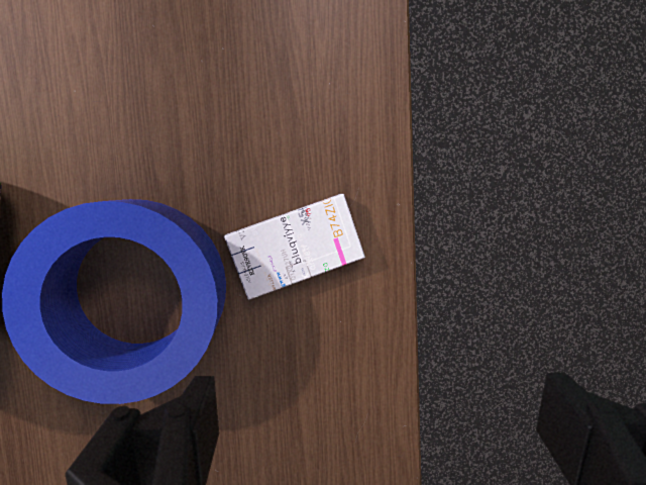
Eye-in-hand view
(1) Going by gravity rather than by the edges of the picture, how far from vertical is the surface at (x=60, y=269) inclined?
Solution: 0°
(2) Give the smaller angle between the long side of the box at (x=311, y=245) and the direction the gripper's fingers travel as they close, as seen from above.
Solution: 19°
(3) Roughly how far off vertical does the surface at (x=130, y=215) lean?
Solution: 90°
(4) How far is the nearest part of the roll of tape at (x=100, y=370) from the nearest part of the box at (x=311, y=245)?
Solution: 9 mm
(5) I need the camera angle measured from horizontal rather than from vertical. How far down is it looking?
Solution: 81°
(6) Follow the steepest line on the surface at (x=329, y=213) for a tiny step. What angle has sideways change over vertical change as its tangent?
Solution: 90°
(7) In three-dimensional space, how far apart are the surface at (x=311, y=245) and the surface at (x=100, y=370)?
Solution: 142 mm
